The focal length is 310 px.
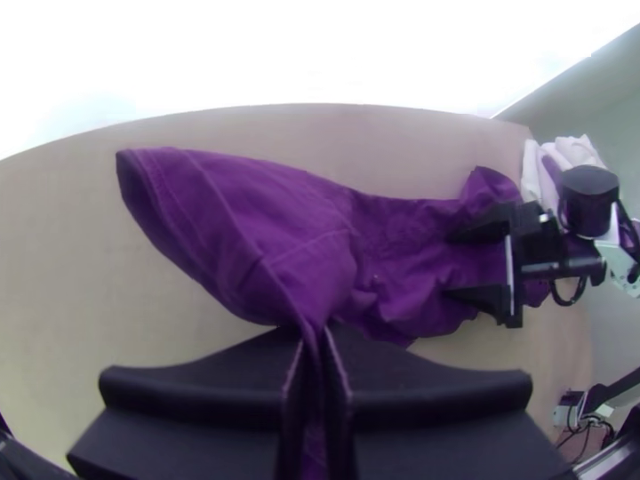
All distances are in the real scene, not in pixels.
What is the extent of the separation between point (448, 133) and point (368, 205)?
0.25 metres

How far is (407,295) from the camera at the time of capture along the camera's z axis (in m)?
0.32

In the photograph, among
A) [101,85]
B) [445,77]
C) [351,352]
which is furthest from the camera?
[445,77]

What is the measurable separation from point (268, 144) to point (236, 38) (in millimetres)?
299

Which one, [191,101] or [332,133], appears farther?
[191,101]

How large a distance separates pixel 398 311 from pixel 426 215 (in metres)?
0.13

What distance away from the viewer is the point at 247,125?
0.32 m

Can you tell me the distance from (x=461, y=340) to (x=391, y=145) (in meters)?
0.28

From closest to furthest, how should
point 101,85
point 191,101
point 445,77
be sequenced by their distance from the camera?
point 101,85
point 191,101
point 445,77

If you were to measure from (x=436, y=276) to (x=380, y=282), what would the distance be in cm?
7.6

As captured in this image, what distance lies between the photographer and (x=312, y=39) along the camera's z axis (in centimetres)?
50.6

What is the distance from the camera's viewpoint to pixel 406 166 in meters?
0.40

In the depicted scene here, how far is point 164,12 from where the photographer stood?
1.103ft

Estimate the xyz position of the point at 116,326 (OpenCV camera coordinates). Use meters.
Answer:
(-0.180, 0.076, 0.219)

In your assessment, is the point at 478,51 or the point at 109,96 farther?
the point at 478,51

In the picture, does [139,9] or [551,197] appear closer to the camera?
[139,9]

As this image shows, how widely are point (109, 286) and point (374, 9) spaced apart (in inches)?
23.98

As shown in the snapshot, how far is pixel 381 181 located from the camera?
0.38m

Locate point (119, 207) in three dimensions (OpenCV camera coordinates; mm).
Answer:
(-190, -32, 246)

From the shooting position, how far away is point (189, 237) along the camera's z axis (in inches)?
4.04

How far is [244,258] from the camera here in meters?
0.10

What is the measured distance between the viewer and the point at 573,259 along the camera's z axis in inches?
9.69

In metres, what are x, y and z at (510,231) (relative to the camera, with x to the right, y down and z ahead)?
(0.228, -0.011, 0.316)
